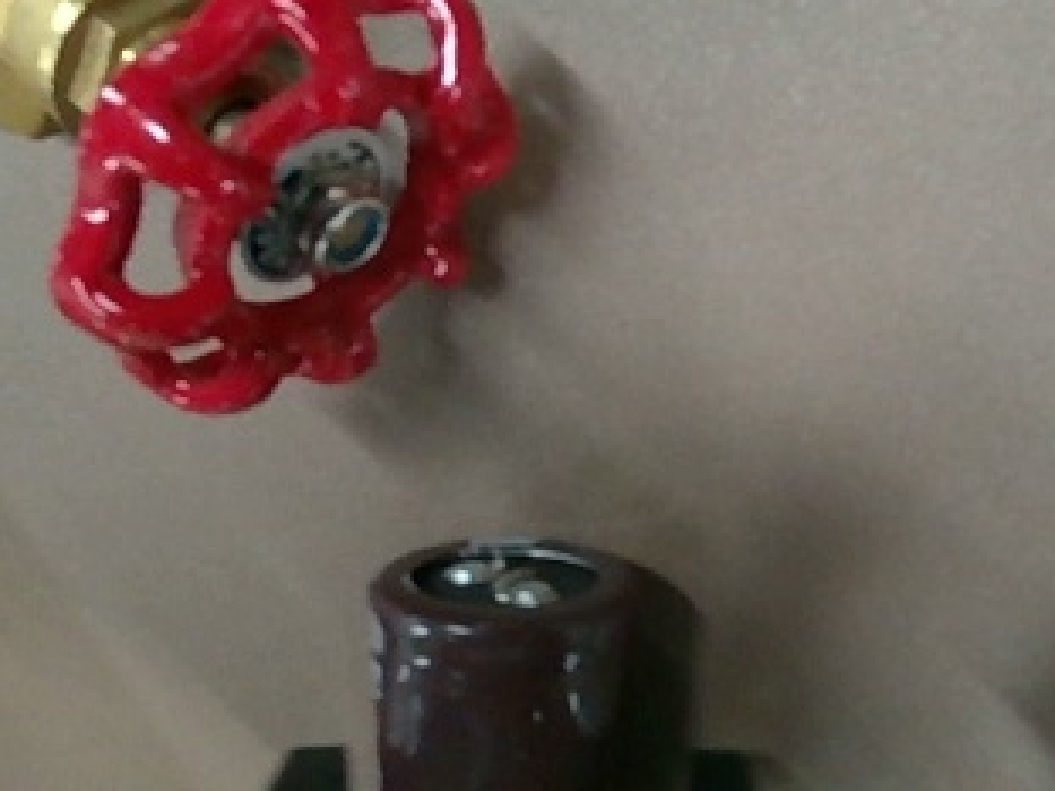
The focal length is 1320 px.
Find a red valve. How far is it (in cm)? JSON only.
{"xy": [323, 185], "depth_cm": 12.6}
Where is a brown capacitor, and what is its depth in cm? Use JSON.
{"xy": [496, 636], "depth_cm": 13.6}
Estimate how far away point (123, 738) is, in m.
0.186
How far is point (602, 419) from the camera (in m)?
0.158
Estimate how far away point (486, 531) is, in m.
0.164
